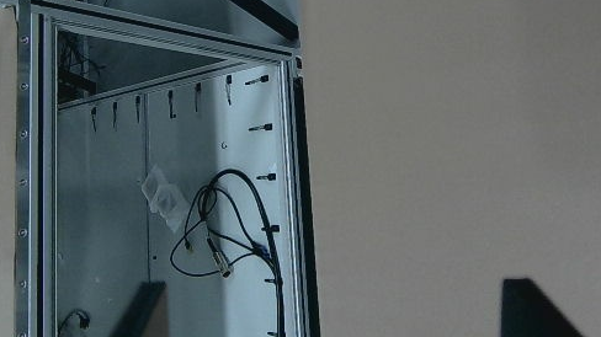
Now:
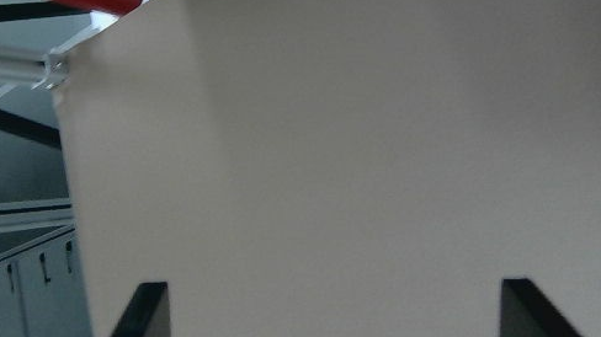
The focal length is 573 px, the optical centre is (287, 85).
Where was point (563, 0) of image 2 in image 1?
out of view
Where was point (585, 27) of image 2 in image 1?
out of view
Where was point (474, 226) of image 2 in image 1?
out of view
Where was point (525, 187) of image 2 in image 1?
out of view
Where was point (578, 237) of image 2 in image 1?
out of view
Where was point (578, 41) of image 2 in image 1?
out of view
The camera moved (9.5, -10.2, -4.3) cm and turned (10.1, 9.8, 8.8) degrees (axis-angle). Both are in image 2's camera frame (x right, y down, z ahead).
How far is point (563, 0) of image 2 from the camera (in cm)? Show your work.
In image 1: out of view, so can't triangulate
Estimated depth ≈ 41.2 cm
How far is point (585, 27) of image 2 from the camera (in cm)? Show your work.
In image 1: out of view, so can't triangulate
Estimated depth ≈ 40.1 cm
